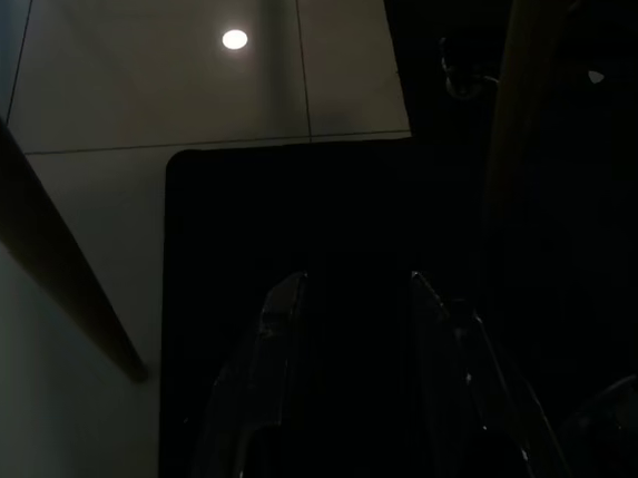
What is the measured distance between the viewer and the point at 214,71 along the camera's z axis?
2.978 feet

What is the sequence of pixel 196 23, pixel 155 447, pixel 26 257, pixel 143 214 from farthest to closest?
pixel 196 23 → pixel 143 214 → pixel 155 447 → pixel 26 257

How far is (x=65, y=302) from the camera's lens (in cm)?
45.1

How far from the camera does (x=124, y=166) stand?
83.5 cm

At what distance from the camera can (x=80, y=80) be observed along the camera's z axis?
35.25 inches

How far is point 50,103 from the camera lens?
87.8 cm

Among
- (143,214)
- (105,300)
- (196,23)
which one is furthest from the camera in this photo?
(196,23)

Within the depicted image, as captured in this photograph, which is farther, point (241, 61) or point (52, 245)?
point (241, 61)

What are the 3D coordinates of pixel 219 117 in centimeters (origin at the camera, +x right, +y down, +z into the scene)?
(-19.4, -23.8, 87.2)

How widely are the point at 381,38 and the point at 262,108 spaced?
304mm

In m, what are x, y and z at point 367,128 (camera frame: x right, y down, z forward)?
(0.096, -0.215, 0.865)

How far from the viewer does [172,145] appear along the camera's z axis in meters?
0.851

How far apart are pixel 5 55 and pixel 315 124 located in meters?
0.661

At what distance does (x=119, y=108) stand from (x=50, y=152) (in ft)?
0.497

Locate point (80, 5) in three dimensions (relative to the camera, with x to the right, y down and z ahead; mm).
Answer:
(-519, -510, 963)

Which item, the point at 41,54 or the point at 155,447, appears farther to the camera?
the point at 41,54

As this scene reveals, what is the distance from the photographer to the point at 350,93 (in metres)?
0.892

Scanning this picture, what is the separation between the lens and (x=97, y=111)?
0.873 metres

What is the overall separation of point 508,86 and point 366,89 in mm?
438

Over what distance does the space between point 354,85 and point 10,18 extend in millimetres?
751

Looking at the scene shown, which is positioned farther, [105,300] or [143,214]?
[143,214]

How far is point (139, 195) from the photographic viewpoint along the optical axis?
2.671 ft

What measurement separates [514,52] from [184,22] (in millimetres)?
750
